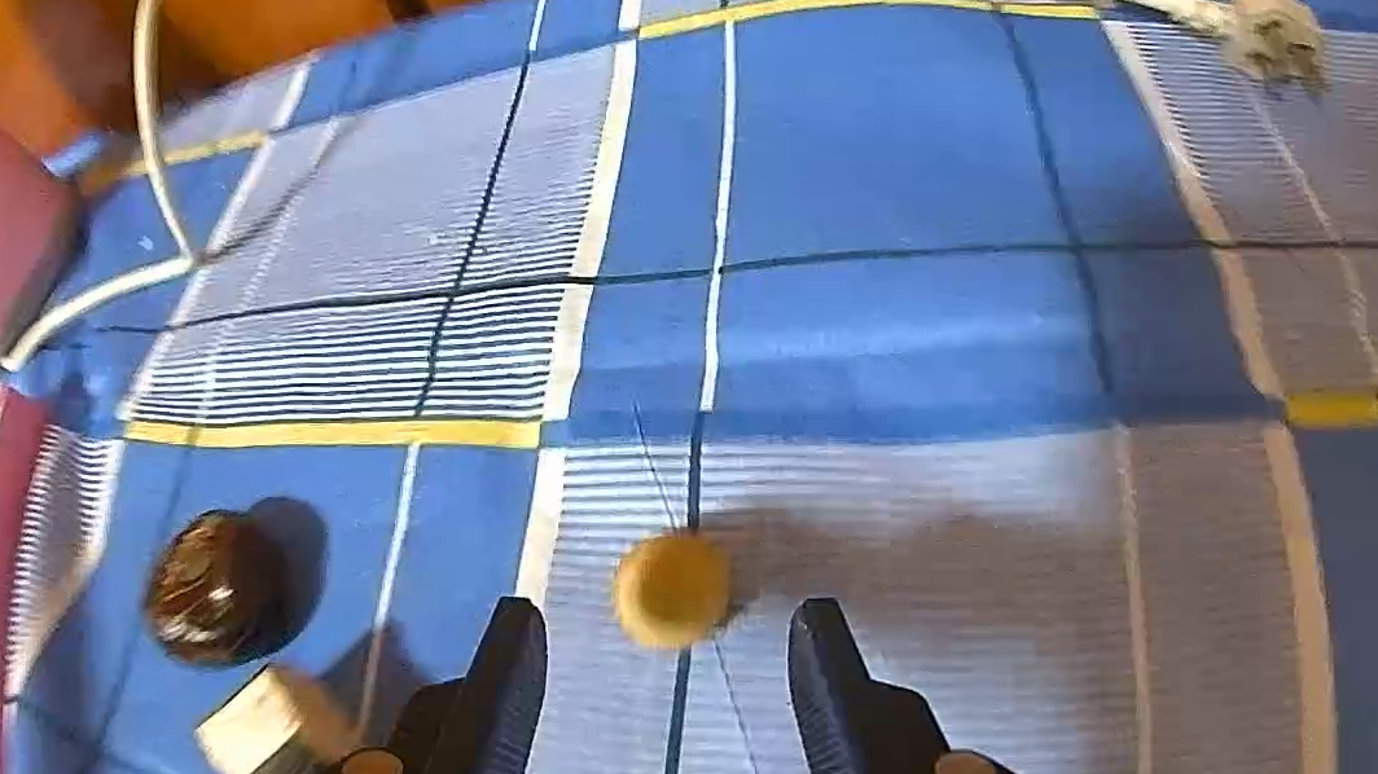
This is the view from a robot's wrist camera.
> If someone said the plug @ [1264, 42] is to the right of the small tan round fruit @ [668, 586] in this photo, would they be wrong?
No
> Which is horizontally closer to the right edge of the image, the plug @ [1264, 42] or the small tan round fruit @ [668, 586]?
The plug
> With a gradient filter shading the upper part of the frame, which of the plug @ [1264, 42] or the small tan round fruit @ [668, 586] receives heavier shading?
The plug
